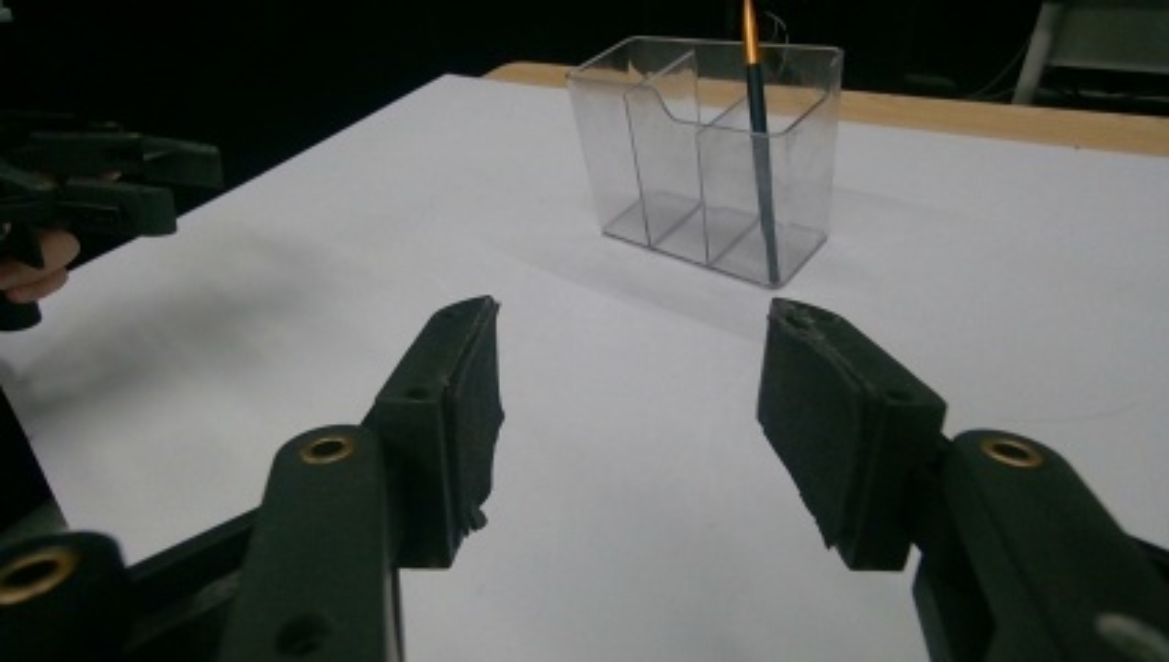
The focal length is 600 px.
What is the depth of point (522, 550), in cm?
23.2
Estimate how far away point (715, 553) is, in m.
0.216
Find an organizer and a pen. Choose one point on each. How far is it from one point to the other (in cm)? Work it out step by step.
Organizer: at (671, 144), depth ≈ 29.5 cm
Pen: at (756, 103), depth ≈ 29.4 cm
Gap across the image ≈ 4.7 cm
Depth gap = 29.5 - 29.4 = 0.1 cm
Distance = √(gap across the image² + depth gap²) = √(4.7² + 0.1²) = 4.7 cm
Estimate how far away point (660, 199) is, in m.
0.324
